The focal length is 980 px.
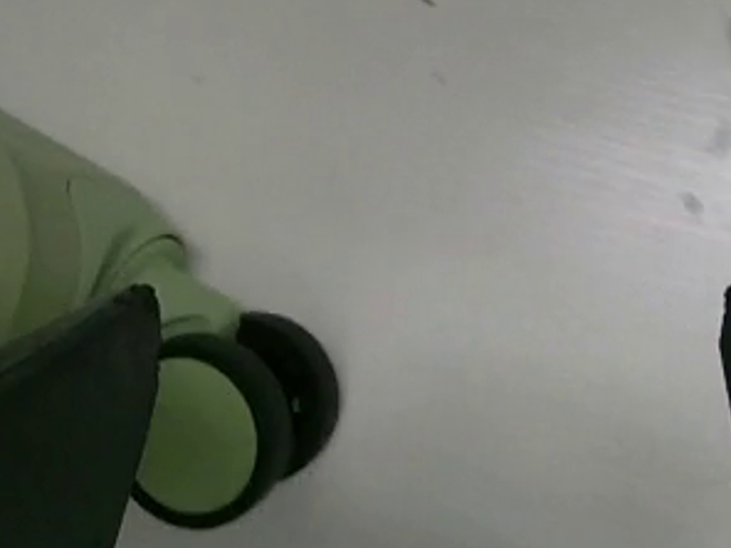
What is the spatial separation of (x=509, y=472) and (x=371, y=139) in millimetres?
116

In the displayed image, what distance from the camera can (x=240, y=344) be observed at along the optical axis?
0.308m

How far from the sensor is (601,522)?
300 mm

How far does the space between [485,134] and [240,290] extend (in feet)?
0.320

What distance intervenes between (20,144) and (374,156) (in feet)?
0.394

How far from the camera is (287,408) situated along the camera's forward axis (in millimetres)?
297

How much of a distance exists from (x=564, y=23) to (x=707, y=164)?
0.065m

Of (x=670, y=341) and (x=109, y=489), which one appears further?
(x=670, y=341)

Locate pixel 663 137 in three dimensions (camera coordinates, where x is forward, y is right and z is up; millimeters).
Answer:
(297, 93, 43)

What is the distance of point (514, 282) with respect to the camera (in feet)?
1.017

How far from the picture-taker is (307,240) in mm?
331

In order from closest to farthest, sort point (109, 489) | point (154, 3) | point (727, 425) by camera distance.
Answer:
1. point (109, 489)
2. point (727, 425)
3. point (154, 3)

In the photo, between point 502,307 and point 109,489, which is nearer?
point 109,489

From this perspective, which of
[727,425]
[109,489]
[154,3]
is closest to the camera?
[109,489]

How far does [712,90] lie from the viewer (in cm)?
29.3

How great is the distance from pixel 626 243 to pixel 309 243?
0.341ft

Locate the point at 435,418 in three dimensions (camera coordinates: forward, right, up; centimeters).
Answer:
(31.6, 2.3, -4.6)

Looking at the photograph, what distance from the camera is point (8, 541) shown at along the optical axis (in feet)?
0.360

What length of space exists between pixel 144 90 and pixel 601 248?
0.169m

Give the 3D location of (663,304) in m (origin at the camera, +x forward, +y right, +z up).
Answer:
(0.296, 0.092, -0.010)

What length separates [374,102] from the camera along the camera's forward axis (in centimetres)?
32.5

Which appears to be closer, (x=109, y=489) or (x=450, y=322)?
(x=109, y=489)

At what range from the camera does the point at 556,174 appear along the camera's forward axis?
1.006 ft
